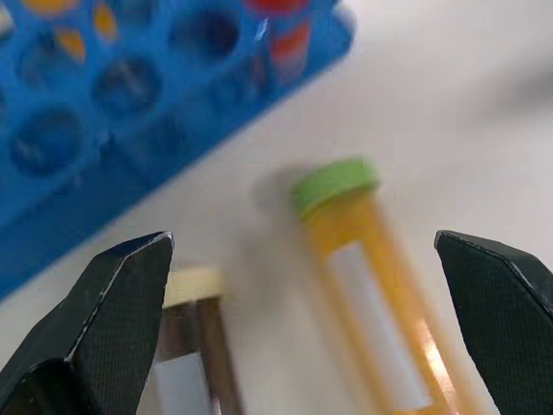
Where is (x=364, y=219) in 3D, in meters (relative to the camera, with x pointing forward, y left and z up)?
(0.142, -0.032, -0.005)

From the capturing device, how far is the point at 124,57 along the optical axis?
0.492 ft

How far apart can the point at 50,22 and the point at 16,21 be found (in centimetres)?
1.5

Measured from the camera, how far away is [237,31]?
15.0 centimetres

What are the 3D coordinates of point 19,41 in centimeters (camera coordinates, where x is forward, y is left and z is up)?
(15.5, 10.6, 6.8)

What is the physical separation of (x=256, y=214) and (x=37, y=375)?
12.0 cm

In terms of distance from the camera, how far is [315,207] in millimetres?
143

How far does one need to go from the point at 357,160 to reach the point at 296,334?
72 millimetres

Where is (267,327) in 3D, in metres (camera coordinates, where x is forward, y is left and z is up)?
(0.153, 0.004, -0.048)

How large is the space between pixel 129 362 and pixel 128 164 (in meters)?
0.099

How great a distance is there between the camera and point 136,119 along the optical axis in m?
0.142

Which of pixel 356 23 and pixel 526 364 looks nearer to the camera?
pixel 526 364

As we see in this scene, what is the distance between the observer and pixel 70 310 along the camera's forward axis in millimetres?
63

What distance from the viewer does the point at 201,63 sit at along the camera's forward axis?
0.148m

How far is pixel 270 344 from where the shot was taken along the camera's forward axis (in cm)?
15.1

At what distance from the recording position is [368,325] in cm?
13.0

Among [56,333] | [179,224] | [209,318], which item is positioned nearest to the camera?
[56,333]

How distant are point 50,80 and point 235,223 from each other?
0.305ft

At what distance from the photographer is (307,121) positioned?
18.3 centimetres

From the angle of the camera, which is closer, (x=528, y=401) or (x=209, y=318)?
(x=528, y=401)

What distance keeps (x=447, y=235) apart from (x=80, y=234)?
149mm

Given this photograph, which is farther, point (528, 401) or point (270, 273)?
point (270, 273)

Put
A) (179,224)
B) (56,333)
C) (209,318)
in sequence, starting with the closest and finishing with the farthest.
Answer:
(56,333) < (209,318) < (179,224)
